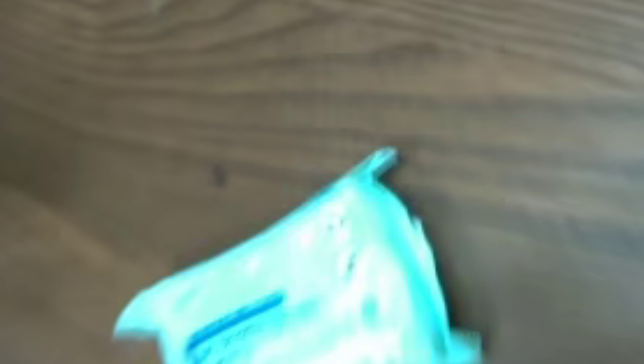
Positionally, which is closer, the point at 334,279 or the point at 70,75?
the point at 334,279

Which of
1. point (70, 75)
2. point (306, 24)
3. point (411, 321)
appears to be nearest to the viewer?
point (411, 321)

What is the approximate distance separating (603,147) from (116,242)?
0.684 ft

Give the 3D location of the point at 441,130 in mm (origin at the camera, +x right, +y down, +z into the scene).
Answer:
(43, -18, 265)

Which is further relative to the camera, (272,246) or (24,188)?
(24,188)

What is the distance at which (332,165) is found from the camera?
285 mm

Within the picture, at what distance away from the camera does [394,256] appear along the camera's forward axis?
0.247 m

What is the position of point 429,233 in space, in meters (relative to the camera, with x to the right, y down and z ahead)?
(0.038, 0.018, 0.263)

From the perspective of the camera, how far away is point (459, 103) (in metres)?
0.263

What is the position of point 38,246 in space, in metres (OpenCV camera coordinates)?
(-0.133, 0.031, 0.360)

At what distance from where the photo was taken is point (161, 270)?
0.321m

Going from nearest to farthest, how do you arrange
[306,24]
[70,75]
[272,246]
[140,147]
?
[272,246] → [306,24] → [140,147] → [70,75]

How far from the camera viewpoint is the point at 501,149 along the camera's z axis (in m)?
0.253

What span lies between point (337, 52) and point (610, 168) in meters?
0.112

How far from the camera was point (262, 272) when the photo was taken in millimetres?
267

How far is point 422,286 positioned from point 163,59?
163mm

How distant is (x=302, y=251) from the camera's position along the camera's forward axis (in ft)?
0.857

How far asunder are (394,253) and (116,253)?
14.3 centimetres

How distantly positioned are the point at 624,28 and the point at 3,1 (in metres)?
0.309

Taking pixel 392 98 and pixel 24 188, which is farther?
pixel 24 188

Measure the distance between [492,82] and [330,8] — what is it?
0.245 feet

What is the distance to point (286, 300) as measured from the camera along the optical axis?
0.260 metres

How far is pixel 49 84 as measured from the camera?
36.9 centimetres
